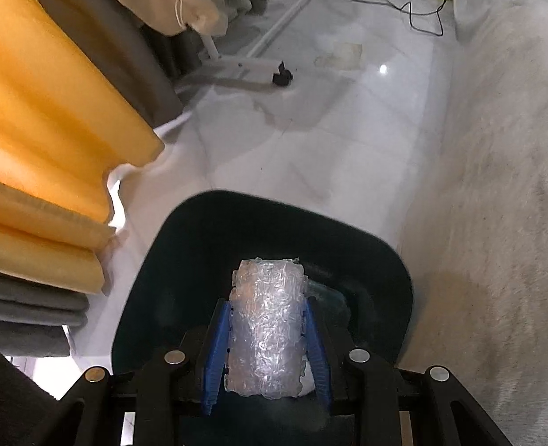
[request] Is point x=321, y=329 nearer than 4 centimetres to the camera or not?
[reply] No.
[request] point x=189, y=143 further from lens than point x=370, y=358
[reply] Yes.
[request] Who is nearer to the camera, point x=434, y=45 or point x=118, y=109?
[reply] Point x=118, y=109.
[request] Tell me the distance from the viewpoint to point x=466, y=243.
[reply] 14.1 centimetres.
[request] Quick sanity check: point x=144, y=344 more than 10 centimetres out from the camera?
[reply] Yes.
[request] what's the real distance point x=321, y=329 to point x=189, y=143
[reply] 62.1 centimetres.
